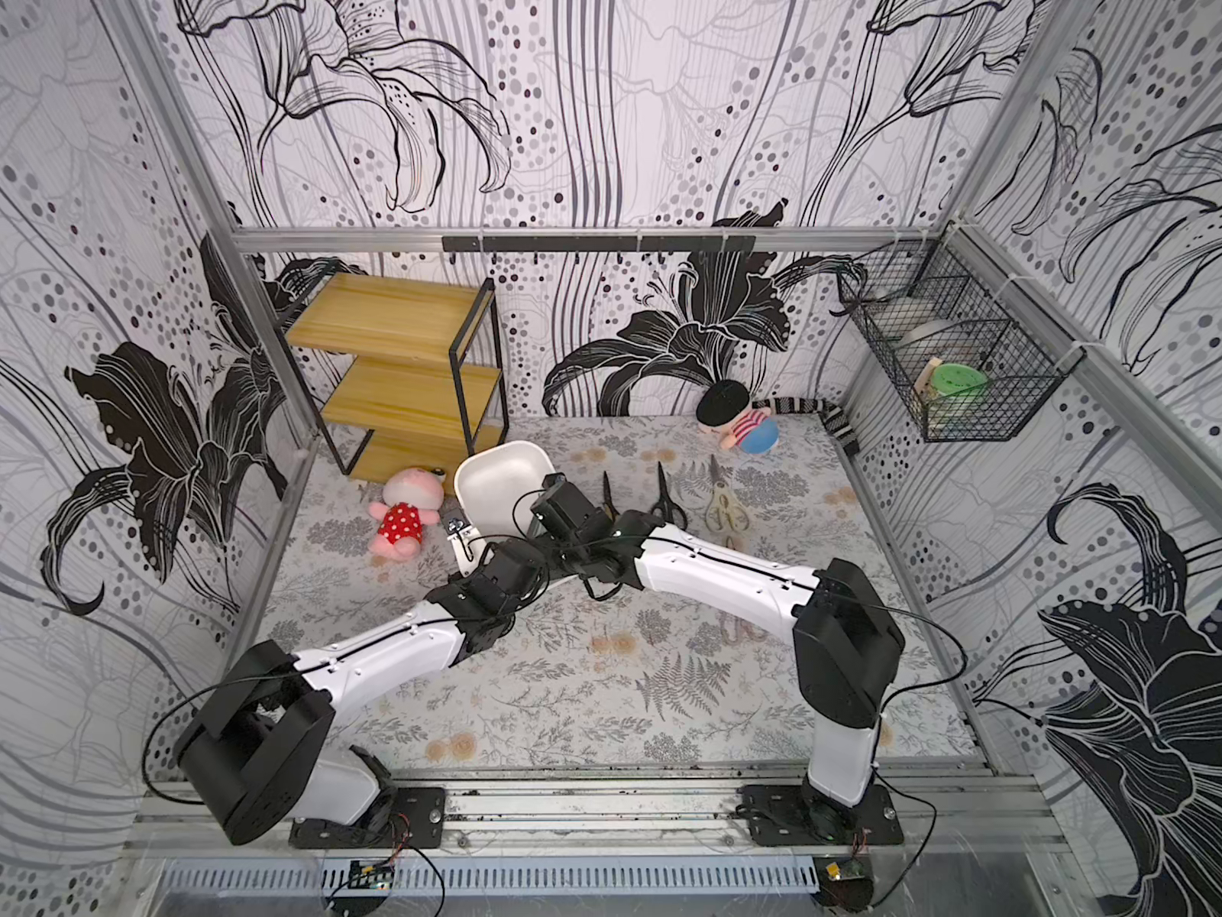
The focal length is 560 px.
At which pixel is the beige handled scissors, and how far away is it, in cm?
(721, 513), 106.7 cm
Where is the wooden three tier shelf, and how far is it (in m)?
(393, 376), 1.068 m
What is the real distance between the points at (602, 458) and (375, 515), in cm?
47.0
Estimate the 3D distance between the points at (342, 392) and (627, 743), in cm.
78.6
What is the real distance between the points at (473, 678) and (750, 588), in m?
0.521
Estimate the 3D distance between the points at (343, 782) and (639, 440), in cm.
84.2
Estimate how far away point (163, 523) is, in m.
0.810
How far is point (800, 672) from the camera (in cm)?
50.0
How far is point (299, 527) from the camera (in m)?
1.068
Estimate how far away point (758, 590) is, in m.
0.518
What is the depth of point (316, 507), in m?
1.095
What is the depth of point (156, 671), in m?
0.803
